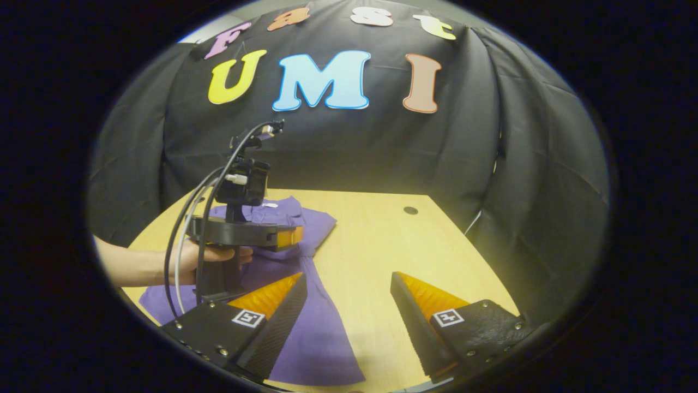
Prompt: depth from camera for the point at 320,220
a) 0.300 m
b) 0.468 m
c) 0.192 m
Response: b

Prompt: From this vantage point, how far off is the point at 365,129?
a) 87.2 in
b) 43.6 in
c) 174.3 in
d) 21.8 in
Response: d

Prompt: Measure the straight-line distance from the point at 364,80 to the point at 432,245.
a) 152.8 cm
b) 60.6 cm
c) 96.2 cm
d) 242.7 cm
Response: b

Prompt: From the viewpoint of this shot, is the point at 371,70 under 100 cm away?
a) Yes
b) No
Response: a

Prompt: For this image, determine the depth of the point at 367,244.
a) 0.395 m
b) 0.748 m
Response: a

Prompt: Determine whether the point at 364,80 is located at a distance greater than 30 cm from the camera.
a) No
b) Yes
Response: b

